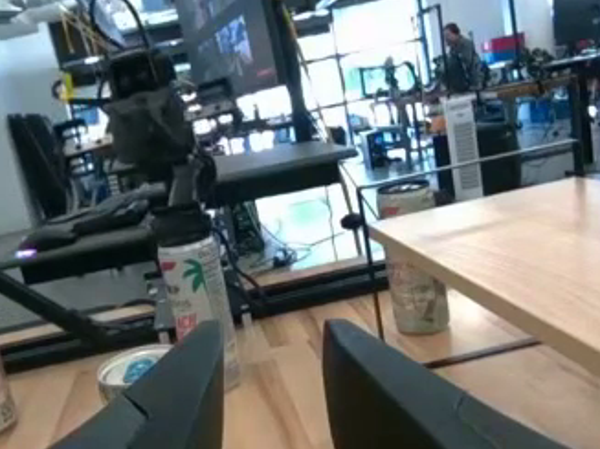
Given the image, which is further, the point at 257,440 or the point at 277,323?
the point at 277,323

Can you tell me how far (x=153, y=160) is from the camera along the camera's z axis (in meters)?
0.559

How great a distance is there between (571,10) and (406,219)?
4152mm

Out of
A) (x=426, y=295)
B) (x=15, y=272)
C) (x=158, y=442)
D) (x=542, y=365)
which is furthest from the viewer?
(x=15, y=272)

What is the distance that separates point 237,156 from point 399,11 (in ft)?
13.274

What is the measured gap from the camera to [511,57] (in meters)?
4.691

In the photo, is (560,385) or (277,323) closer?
(560,385)

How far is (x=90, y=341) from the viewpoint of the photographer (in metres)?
0.733

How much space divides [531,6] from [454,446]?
5493 mm

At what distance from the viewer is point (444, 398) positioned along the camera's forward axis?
76mm

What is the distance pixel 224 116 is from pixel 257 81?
63.3cm

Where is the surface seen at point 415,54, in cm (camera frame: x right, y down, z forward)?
(93.7, -141.5, 515.3)

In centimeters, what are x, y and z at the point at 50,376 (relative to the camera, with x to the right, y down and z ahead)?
(-30.2, 18.4, 68.5)

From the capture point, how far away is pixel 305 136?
1.647 metres

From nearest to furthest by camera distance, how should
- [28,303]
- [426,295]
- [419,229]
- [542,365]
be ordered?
1. [419,229]
2. [542,365]
3. [426,295]
4. [28,303]

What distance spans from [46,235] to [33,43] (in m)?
4.228

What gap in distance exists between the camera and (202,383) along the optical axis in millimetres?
77

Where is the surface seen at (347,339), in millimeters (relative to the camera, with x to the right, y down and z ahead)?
(7, 19, 97)

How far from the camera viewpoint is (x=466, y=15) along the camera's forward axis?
17.077ft

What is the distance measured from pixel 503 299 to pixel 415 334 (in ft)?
1.108

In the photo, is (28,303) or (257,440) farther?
(28,303)

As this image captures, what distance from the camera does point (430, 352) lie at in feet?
1.974

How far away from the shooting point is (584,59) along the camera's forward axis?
3968 millimetres
